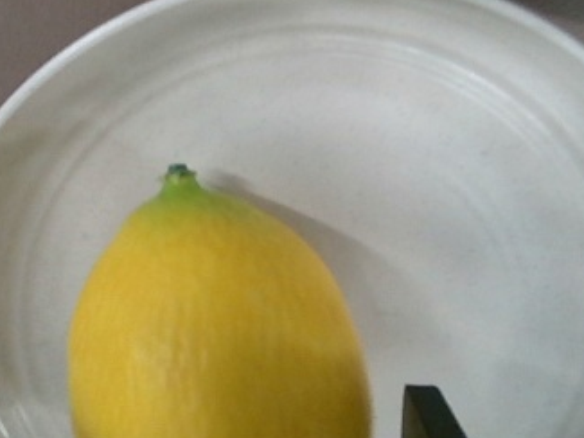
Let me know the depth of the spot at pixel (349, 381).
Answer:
156 mm
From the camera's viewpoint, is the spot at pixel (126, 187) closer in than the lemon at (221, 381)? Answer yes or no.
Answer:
no
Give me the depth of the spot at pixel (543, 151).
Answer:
173 mm
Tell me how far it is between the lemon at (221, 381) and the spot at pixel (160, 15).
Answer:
77 mm
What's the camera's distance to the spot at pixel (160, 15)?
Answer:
145 mm
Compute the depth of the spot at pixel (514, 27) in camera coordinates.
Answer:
156 mm
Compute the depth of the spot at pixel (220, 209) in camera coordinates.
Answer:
157 mm
